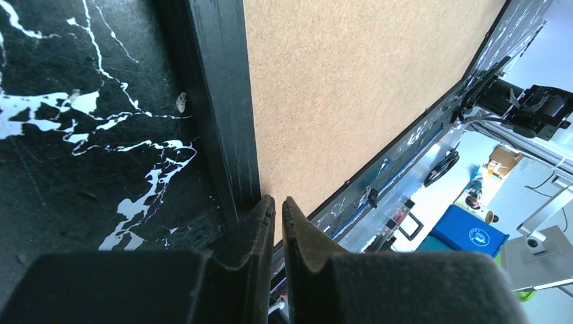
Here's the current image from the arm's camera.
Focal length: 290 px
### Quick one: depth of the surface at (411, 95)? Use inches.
In camera coordinates, the surface at (411, 95) has a depth of 9.4 inches.

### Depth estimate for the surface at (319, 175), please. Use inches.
Along the camera's viewing axis, the surface at (319, 175) is 7.8 inches out.

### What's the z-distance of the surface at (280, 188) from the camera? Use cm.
From the viewpoint of this photo, the surface at (280, 188) is 16.4 centimetres away.

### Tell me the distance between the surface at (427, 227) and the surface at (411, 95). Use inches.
Taking depth into account, the surface at (427, 227) and the surface at (411, 95) are 102.2 inches apart.

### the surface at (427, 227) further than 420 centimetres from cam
No

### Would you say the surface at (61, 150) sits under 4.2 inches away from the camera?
Yes

